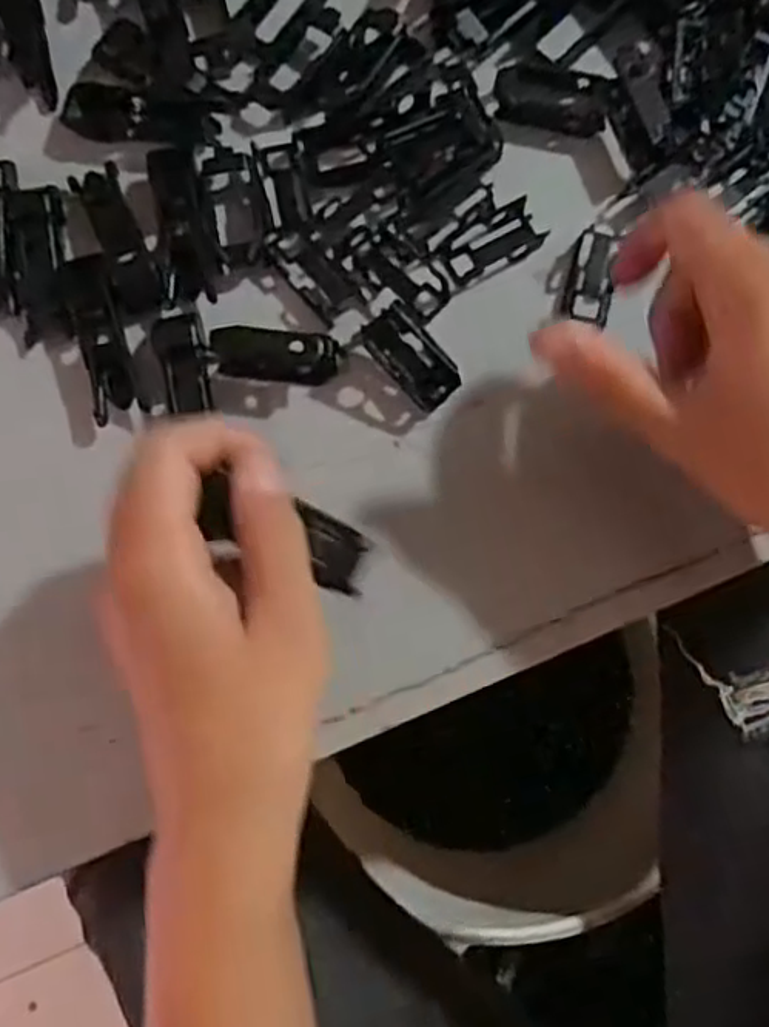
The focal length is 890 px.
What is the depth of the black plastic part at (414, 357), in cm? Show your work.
Edges: (372, 318), (449, 397)
Actual size ≈ 4.2 cm
Size in pixels = sqrt((449 - 372)^2 + (397 - 318)^2) = 110 px
Depth = focal length * actual size / size in pixels = 890 * 4.2 / 110 = 34.0 cm
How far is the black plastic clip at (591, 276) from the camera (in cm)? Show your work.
Edges: (601, 228), (578, 321)
Actual size ≈ 3.7 cm
Size in pixels = sqrt((601 - 578)^2 + (321 - 228)^2) = 96 px
Depth = focal length * actual size / size in pixels = 890 * 3.7 / 96 = 34.3 cm
